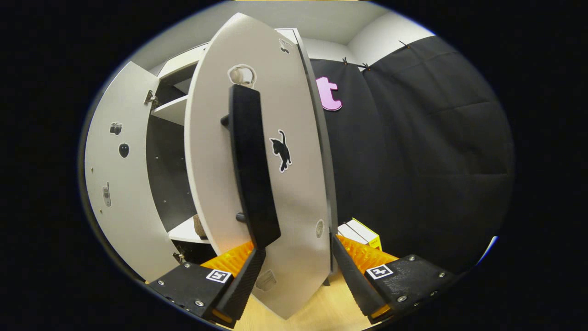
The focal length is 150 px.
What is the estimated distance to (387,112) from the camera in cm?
83.0

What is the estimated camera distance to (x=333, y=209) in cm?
31.4

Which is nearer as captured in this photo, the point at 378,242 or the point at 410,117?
the point at 378,242

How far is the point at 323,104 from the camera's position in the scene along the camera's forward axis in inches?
31.26

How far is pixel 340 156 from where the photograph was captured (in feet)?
2.656

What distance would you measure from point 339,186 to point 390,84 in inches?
37.32

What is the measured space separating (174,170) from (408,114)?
132.2cm

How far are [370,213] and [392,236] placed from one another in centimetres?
33.2

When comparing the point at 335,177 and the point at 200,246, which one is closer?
the point at 200,246

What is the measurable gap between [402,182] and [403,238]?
1.583 ft

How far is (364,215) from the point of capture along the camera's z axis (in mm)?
830

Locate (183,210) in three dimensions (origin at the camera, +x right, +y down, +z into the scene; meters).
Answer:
(-0.454, 0.192, 0.456)

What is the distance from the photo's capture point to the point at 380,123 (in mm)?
857

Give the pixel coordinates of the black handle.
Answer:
(250, 170)

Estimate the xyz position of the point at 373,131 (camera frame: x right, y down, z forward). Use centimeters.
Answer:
(52.0, -28.4, 84.5)

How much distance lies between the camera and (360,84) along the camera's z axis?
2.820 feet

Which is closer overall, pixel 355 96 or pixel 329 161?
pixel 329 161

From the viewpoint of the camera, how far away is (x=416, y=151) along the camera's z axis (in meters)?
0.683
